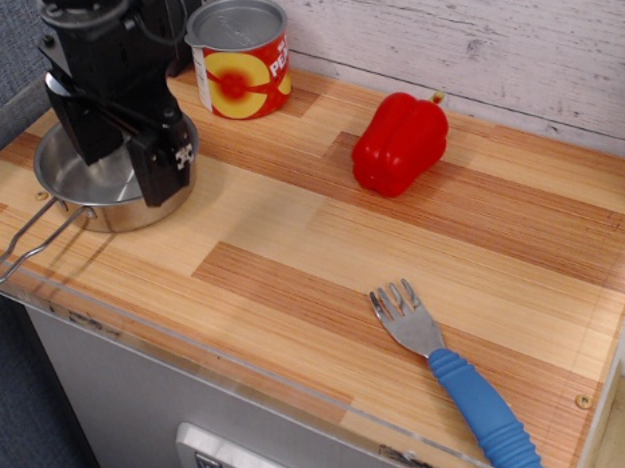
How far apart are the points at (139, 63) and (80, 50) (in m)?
0.030
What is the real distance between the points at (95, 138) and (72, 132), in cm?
1.7
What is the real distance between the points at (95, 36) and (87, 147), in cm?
10.1
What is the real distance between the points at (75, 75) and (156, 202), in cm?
7.5
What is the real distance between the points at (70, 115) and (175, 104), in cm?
7.9
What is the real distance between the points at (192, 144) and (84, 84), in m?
0.059
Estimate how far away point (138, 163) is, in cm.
40.1
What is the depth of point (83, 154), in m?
0.449
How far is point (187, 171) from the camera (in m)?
0.426
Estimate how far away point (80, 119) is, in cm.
43.5
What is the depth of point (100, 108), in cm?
41.4
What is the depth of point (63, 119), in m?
0.431
